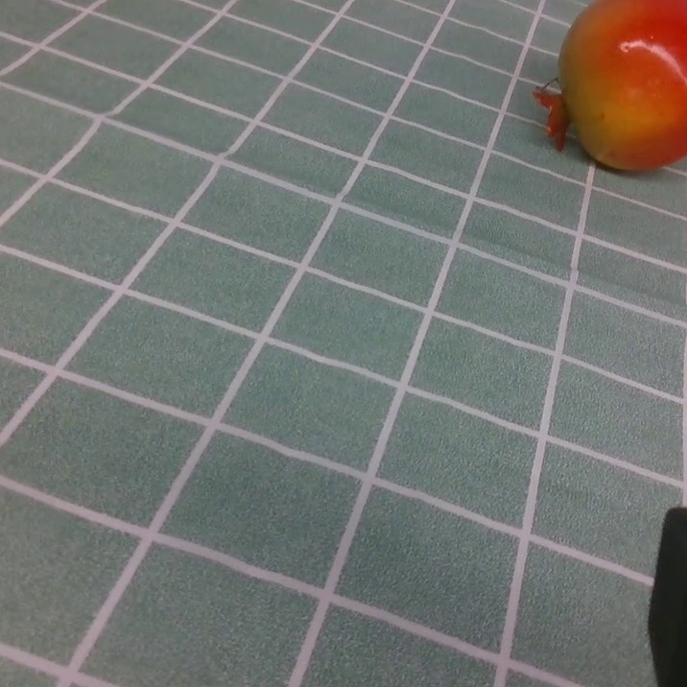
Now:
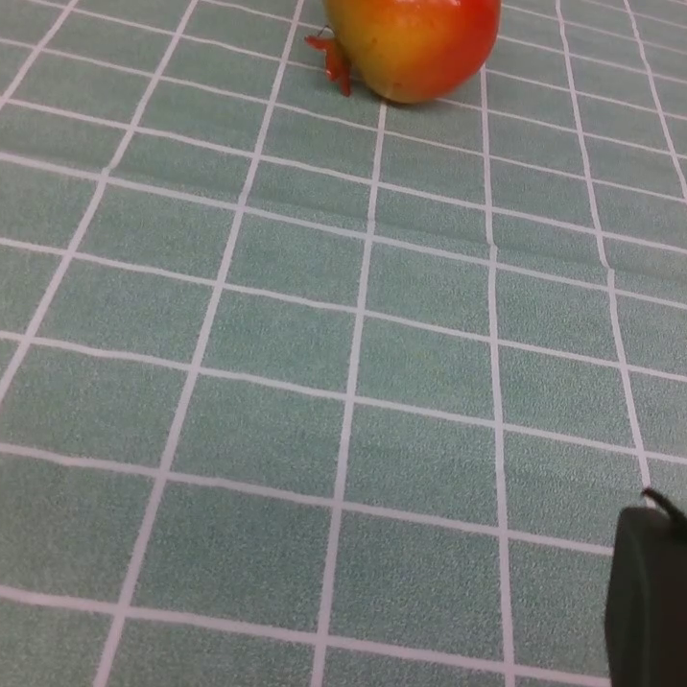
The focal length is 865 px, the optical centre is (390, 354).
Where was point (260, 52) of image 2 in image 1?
[481, 102]
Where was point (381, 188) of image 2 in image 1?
[585, 240]
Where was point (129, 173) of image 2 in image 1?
[358, 200]
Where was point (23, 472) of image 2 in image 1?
[252, 456]
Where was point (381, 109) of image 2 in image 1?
[590, 167]
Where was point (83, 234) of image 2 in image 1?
[316, 251]
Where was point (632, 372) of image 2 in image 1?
out of view
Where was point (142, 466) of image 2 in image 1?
[353, 468]
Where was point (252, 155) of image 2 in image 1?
[467, 197]
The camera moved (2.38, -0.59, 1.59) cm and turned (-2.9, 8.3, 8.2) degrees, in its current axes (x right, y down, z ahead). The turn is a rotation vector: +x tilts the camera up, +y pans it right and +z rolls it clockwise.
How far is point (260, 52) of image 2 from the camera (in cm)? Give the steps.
In image 1: (481, 102)
Lens distortion: small
Corrected for the turn = (481, 102) rotated by (2.9, -8.3, -8.2) degrees = (316, 53)
Disparity in x = 316 − 260 = 56 px
Pixels from centre = 316 − 390 = -74 px
Depth = (focal length × move right − pixels from centre × move ahead) ÷ disparity = (865 × 2.38 − (-74) × 1.59) ÷ 56 = (2058.7 − (-117.66)) ÷ 56 = 2176.36 ÷ 56 = 38.9 cm
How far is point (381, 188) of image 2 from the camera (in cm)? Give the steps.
In image 1: (585, 240)
Lens distortion: small
Corrected for the turn = (585, 240) rotated by (2.9, -8.3, -8.2) degrees = (437, 180)
Disparity in x = 437 − 381 = 56 px
Pixels from centre = 437 − 390 = 47 px
Depth = (focal length × move right − pixels from centre × move ahead) ÷ disparity = (865 × 2.38 − 47 × 1.59) ÷ 56 = (2058.7 − 74.73) ÷ 56 = 1983.97 ÷ 56 = 35.4 cm
